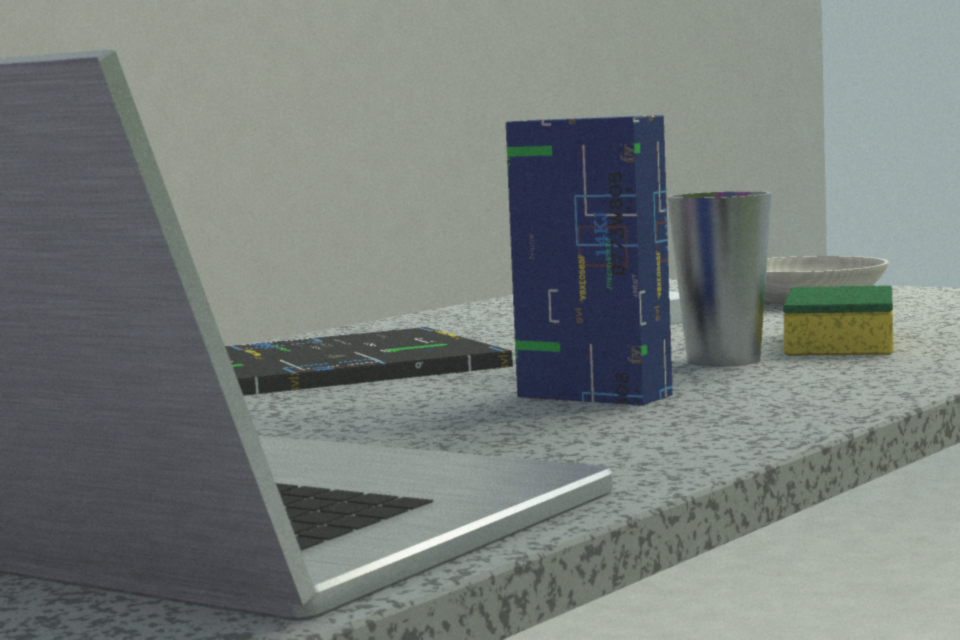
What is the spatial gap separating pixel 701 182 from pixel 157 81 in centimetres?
222.9

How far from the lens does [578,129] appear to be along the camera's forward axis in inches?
41.10

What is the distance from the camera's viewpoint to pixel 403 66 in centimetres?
511.5

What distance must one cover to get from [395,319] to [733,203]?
1.471 ft

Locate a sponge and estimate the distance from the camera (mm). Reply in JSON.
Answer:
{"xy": [838, 321], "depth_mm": 1201}

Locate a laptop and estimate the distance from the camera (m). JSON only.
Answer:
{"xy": [166, 407], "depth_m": 0.608}

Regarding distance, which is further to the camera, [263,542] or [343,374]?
[343,374]

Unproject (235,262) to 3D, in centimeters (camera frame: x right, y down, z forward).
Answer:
(-66.2, -15.6, 474.4)

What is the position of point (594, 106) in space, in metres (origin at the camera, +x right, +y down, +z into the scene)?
(0.371, -0.693, 5.686)

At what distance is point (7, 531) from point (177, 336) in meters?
0.166

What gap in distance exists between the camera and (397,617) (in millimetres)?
645

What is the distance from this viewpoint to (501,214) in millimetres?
5425

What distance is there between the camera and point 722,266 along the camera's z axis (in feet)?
3.818

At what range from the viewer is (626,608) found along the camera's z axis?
10.348 ft

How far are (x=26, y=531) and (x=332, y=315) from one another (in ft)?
14.107

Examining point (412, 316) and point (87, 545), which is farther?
point (412, 316)

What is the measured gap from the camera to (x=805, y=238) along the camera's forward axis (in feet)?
21.381

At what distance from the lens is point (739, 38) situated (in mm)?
6180

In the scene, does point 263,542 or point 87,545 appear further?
point 87,545
